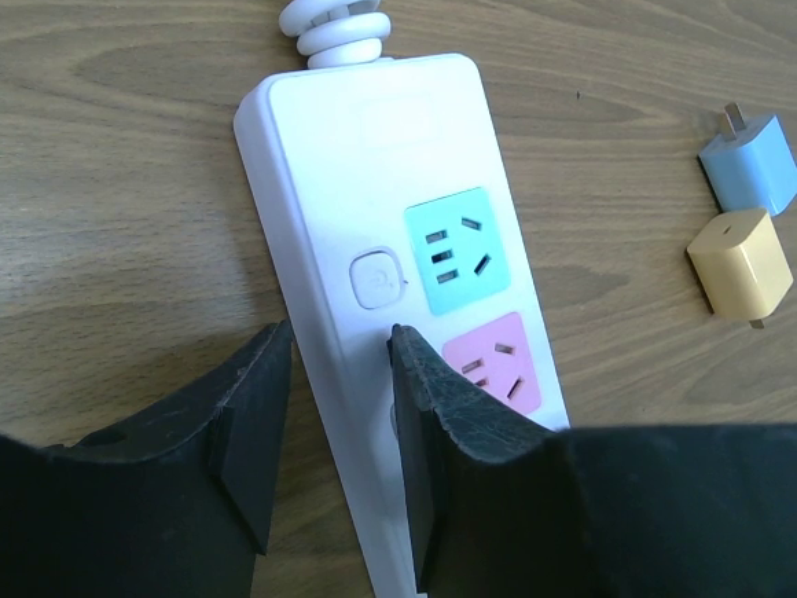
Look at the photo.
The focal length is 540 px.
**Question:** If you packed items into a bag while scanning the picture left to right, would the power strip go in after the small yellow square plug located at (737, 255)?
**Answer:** no

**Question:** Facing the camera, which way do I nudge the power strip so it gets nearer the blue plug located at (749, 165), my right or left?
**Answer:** left

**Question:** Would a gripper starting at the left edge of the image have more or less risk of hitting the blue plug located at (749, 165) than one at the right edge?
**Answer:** less

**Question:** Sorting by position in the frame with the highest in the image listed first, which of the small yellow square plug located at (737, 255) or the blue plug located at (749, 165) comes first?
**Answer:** the blue plug

